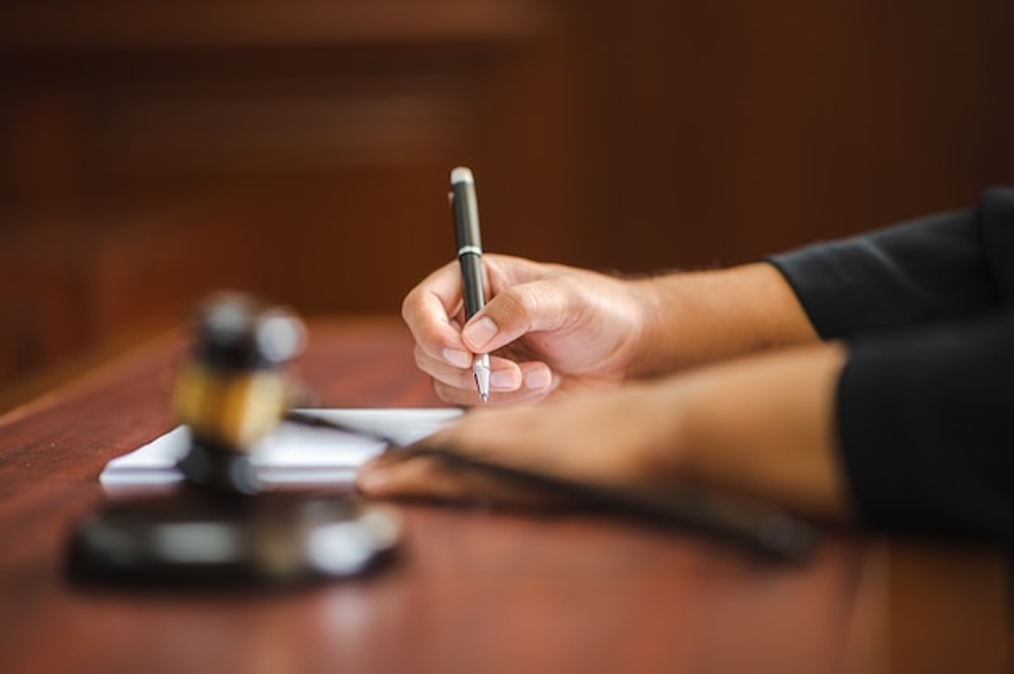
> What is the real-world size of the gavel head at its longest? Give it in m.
0.09
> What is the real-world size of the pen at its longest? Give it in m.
0.15
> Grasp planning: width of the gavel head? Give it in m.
0.05
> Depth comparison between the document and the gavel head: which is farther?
document
